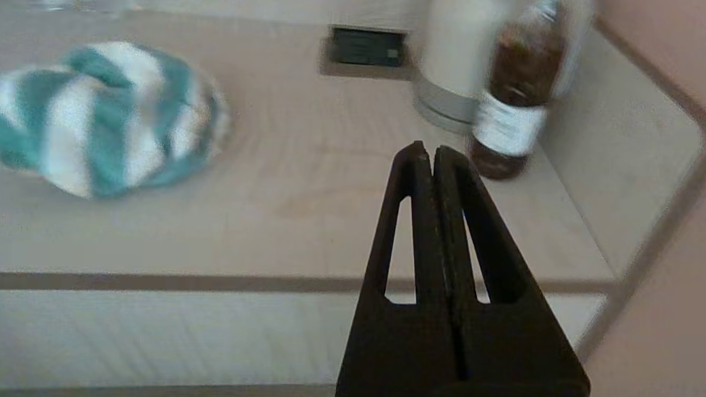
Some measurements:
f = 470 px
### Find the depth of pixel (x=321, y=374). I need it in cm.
I'd say 45.1 cm.

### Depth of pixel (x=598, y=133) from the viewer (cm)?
Estimated at 40.4 cm.

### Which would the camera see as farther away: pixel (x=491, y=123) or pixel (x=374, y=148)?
Pixel (x=374, y=148) is further away.

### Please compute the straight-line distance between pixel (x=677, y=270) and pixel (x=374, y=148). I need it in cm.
Approximately 30.0 cm.

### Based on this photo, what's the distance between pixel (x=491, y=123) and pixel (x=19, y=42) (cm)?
Estimated: 59.7 cm.

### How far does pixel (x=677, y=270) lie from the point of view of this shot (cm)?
It's roughly 32.7 cm from the lens.

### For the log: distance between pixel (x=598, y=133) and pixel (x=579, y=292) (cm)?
They're about 14.6 cm apart.

